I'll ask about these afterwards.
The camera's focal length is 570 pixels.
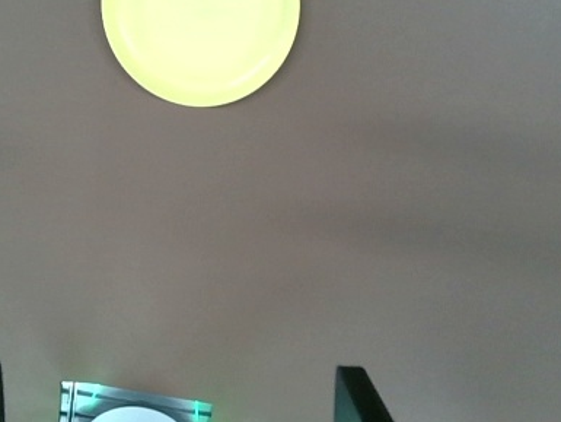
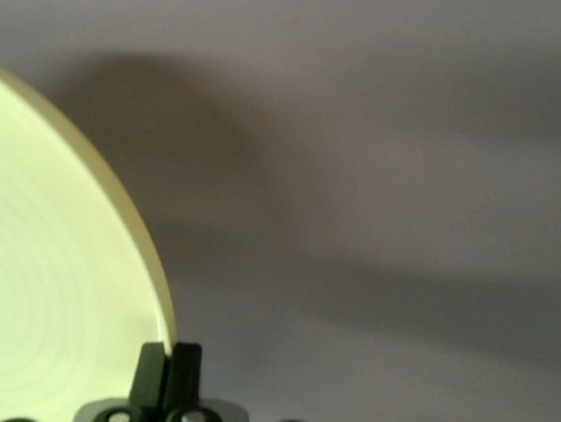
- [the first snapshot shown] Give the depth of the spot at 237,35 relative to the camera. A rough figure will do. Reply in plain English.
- Close to 21 inches.
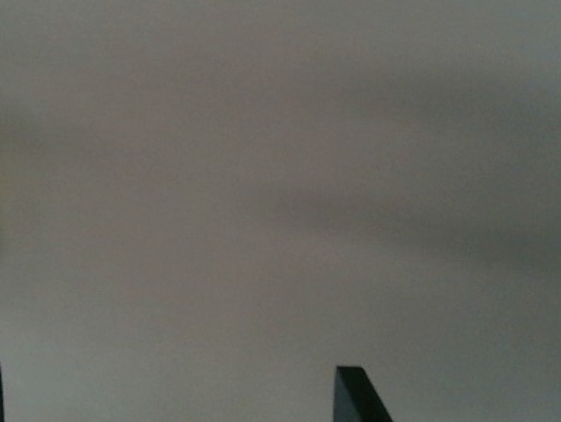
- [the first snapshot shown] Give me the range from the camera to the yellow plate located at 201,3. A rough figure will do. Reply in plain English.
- I'd say 20 inches.
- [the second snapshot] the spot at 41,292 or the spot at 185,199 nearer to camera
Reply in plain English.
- The spot at 41,292 is nearer.
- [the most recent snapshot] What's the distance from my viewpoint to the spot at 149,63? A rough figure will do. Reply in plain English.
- It's about 17 inches away.
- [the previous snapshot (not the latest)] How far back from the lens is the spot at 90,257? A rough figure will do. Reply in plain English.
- Its depth is about 7 inches.
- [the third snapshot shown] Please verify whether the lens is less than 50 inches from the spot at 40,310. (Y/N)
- Y
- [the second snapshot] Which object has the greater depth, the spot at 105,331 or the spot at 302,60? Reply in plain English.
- The spot at 302,60.
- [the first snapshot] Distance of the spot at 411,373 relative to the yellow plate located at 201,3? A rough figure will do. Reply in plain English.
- The distance is about 20 inches.
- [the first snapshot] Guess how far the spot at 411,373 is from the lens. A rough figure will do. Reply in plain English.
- Approximately 28 inches.
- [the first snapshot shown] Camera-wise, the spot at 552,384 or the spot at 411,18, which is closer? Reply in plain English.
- Going with the spot at 411,18.
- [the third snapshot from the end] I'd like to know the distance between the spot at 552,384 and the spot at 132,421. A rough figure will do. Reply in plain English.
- Roughly 20 inches.
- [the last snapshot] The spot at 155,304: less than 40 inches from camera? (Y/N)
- Y
